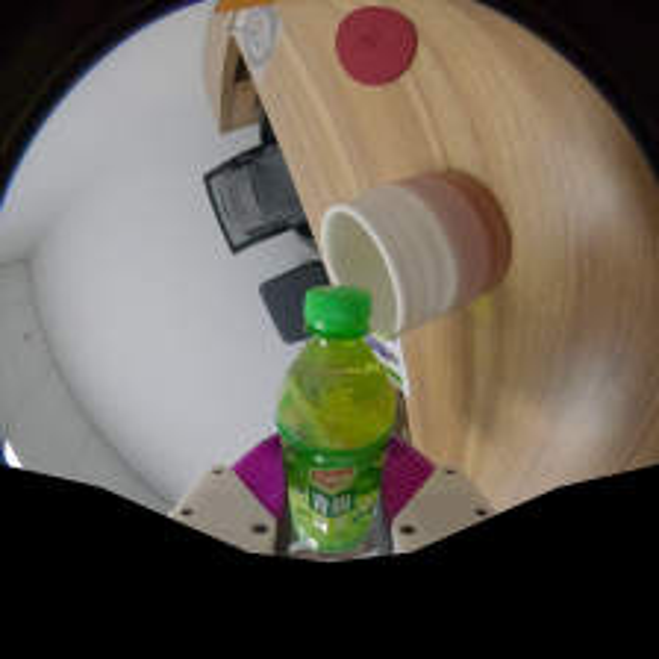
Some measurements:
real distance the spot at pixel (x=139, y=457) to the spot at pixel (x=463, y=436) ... 223.4 centimeters
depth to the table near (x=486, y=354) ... 16.7 centimeters
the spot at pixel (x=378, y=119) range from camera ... 14.0 centimeters
